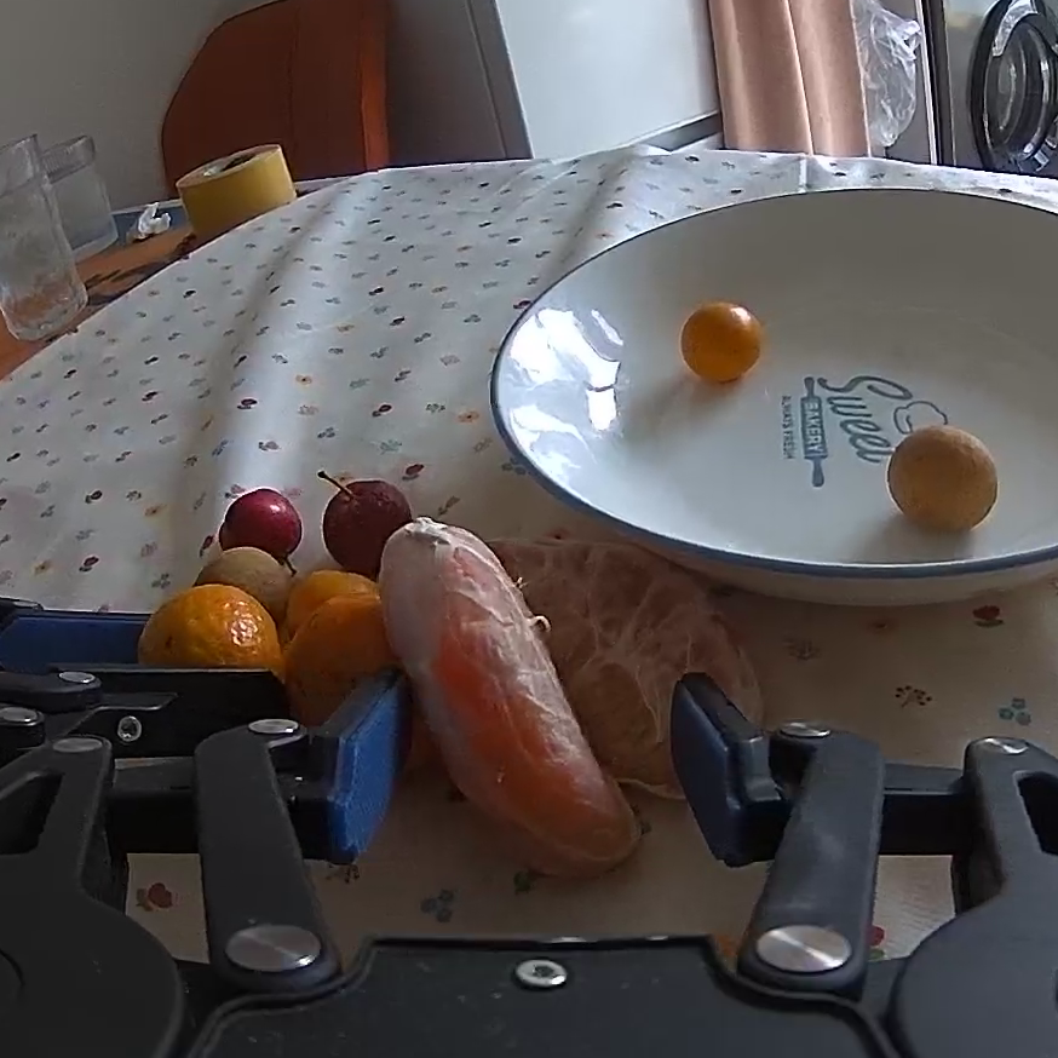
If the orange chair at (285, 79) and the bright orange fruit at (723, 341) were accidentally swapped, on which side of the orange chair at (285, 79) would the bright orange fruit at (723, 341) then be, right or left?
left
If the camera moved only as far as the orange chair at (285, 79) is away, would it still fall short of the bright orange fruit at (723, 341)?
no
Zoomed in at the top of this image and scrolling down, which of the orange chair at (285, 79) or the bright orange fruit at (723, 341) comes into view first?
the orange chair
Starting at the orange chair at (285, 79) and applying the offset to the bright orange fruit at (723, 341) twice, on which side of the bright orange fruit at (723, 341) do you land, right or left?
right
